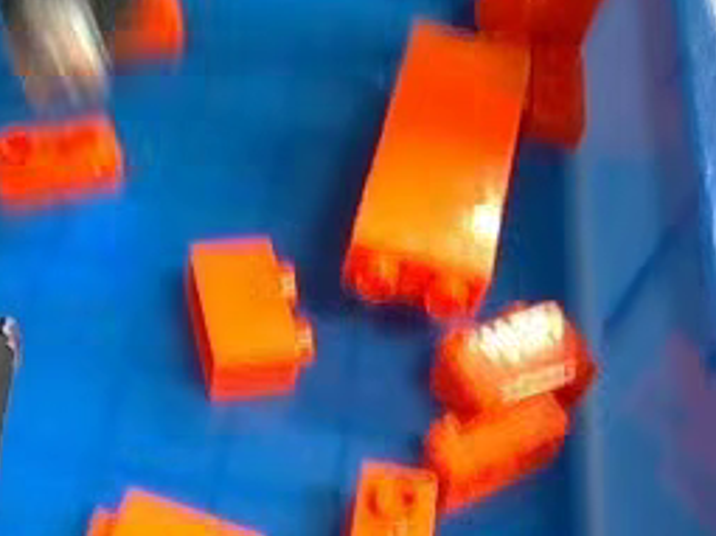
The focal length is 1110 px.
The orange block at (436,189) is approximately 29 millimetres in width.
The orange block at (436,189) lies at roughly 240 millimetres from the camera.
